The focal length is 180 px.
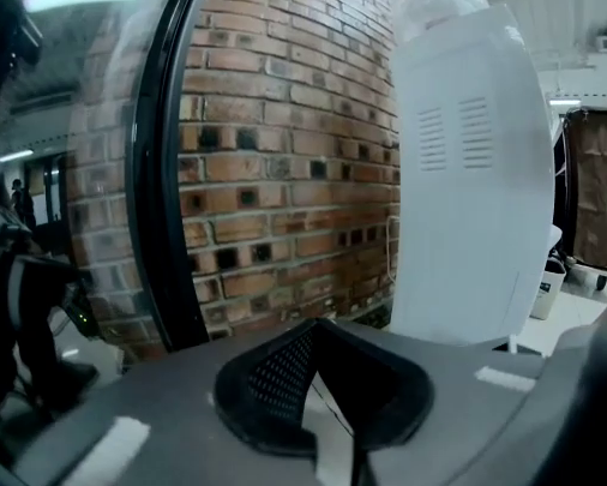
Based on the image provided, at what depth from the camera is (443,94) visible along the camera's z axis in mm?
202

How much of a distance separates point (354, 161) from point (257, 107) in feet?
0.916

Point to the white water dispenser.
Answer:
[458, 189]

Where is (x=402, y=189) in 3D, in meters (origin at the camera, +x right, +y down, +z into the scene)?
(0.203, -0.109, 0.330)

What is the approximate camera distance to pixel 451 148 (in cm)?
22.5

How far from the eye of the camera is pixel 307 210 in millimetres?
416

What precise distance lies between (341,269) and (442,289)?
0.861 feet

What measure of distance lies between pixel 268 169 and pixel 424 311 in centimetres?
44.5

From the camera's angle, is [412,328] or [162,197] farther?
[412,328]

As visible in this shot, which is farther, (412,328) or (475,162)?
(412,328)

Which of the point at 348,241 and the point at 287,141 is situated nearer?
the point at 287,141

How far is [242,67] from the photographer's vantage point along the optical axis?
10.73 inches

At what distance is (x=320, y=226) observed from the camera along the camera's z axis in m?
0.440

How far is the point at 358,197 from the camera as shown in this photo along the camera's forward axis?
1.568 feet

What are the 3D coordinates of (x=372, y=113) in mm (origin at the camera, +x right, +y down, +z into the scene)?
(205, -388, 443)

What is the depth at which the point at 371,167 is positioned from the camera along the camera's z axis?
1.574 ft

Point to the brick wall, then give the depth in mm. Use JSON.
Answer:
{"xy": [292, 141], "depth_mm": 362}

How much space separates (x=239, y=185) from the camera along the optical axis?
0.337m

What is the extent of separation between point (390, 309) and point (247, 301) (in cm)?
55.2
